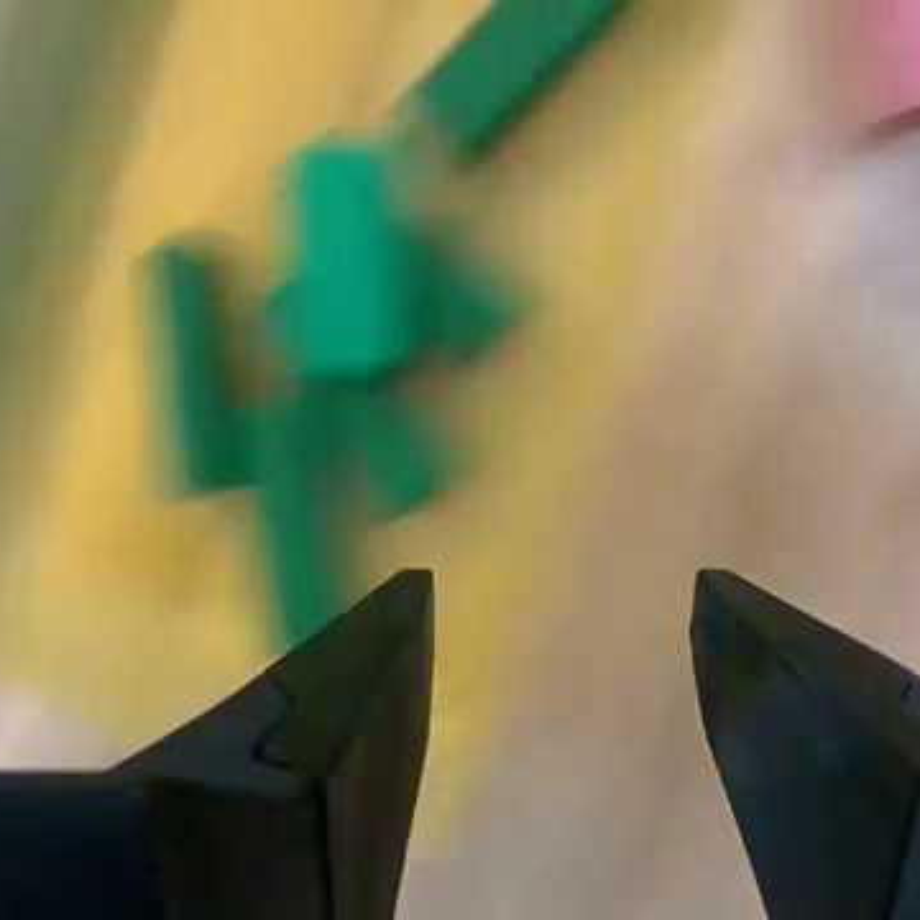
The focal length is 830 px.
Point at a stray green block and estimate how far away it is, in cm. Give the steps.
Position in the image: (351, 318)
Endpoints: (351, 144), (351, 376)
Size in the image = 376 - 144 = 232 px
True size: about 6.1 cm
Depth = focal length * true size / size in the image = 830 * 6.1 / 232 = 21.8 cm
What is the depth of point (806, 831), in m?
0.077
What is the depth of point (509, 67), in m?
0.219
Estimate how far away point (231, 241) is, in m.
0.259
